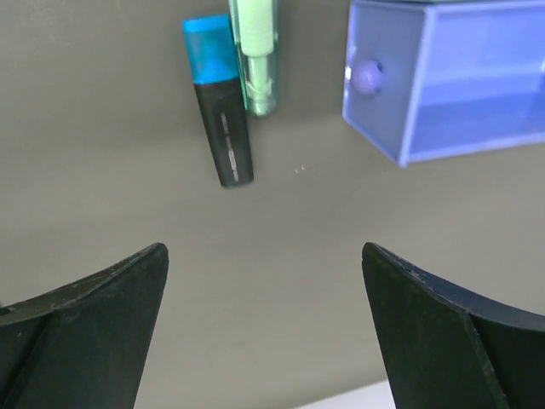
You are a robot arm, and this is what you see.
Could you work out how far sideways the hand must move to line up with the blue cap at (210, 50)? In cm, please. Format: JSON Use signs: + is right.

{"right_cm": -3.0}

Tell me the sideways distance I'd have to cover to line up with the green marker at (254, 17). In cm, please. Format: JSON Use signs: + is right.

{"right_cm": -0.6}

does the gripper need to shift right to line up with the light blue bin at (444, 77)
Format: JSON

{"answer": true}

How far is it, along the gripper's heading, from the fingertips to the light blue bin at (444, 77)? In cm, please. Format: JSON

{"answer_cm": 14.2}

